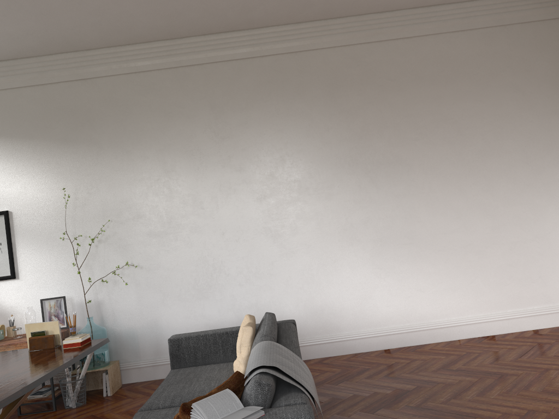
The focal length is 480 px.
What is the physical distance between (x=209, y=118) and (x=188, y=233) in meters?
1.41

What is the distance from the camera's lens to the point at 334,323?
5722 millimetres

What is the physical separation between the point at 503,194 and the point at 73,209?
5124 mm

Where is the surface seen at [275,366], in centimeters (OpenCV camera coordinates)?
(-2, 82, 272)

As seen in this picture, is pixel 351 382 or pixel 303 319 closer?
pixel 351 382

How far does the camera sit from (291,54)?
230 inches

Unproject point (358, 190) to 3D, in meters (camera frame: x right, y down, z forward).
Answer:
(0.94, -0.36, 5.78)

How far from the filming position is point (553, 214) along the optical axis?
5770 millimetres

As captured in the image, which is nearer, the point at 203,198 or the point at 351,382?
the point at 351,382

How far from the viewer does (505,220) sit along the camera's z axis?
5.76 meters

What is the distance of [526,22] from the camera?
230 inches

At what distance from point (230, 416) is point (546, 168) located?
16.9 ft

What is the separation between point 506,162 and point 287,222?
2716 mm

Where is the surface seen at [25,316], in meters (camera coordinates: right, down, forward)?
(-2.85, 1.09, 5.43)

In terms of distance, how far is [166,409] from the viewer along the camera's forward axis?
3.35 meters

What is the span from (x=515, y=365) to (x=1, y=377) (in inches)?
169

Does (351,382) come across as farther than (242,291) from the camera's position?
No

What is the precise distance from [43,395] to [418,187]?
472 centimetres

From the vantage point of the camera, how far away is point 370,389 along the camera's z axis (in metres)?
4.37

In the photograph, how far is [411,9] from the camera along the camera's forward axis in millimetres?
5824

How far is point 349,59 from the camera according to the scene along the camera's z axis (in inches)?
230
